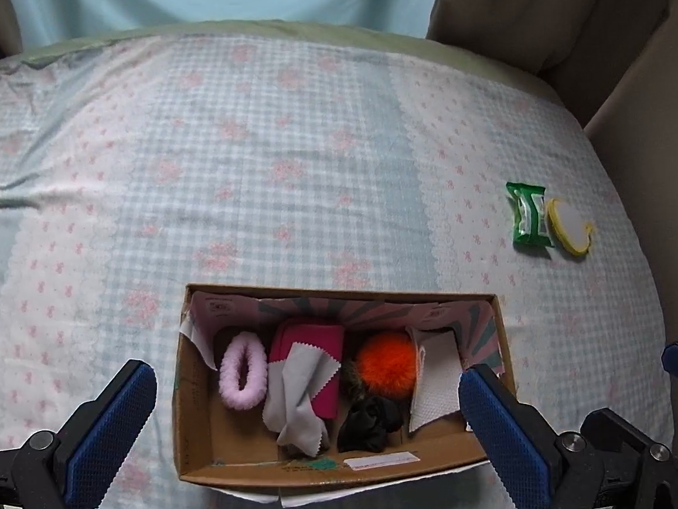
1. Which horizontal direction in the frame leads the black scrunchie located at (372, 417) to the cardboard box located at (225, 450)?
Left.
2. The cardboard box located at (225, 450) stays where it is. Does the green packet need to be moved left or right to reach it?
Left.
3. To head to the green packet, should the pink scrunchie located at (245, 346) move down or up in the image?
Up.
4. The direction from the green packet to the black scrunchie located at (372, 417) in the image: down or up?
Down.
